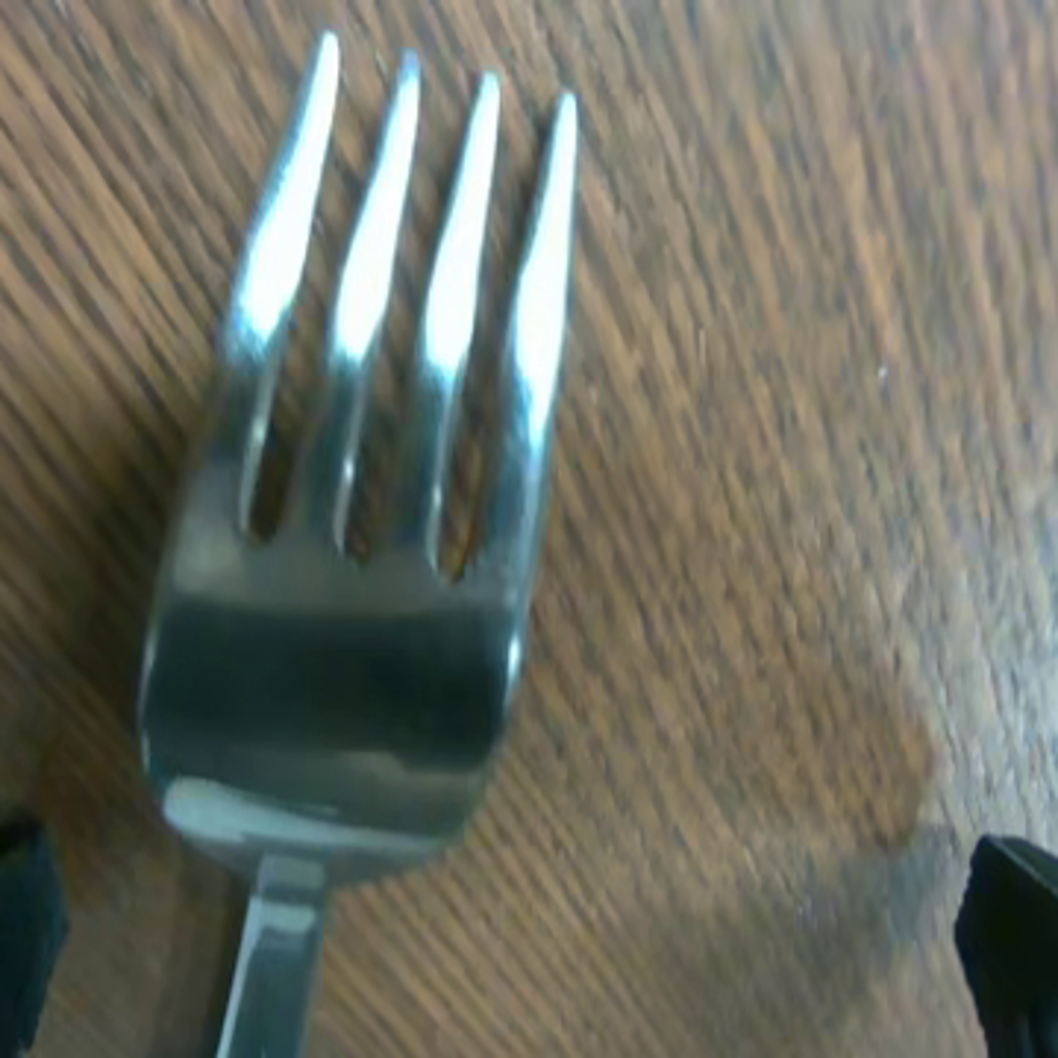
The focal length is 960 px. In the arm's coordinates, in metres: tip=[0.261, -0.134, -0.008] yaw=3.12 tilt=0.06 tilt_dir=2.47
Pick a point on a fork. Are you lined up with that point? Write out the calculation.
Fork: at (330, 662)
Where the gripper would land: (499, 848)
Error right in the image: about -0.015 m
Error up in the image: about 0.029 m
Image right, in the arm's axes = (cos(yaw), sin(yaw)) = (cos(3.12), sin(3.12)) = (-1.000, 0.022)
Image up, in the arm's axes = (-sin(yaw), cos(yaw)) = (-0.022, -1.000)
Move = error right * image right + error up * image up = -0.015 * (-1.000, 0.022) + 0.029 * (-0.022, -1.000) = (0.014, -0.029) m
Target = tip + move = (0.261, -0.134) + (0.014, -0.029) = (0.275, -0.163) m
Distance to move = sqrt(0.014^2 + (-0.029)^2) = 0.032 m
Lined up (within 0.02 m)? 0.032 >= 0.02, so no
